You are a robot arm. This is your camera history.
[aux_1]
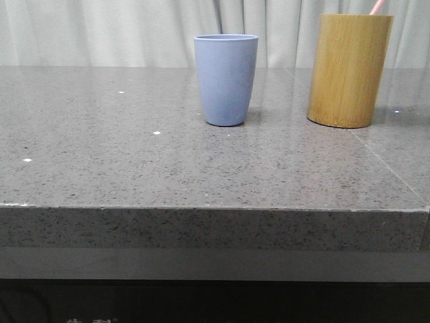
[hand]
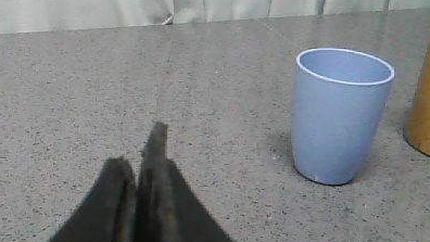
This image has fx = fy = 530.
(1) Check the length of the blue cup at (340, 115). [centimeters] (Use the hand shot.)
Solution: 12.1 centimetres.
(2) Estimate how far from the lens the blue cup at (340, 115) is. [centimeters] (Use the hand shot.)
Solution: 43.2 centimetres.
